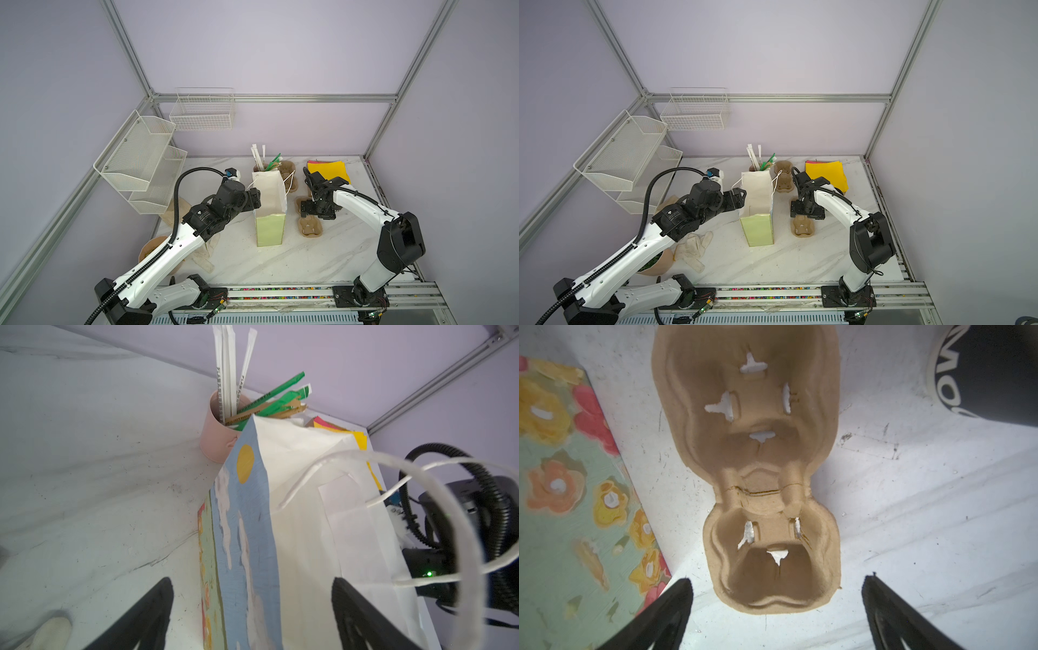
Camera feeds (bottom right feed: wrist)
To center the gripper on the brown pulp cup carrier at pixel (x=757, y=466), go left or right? left
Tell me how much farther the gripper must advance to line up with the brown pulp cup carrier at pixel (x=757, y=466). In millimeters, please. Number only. 57
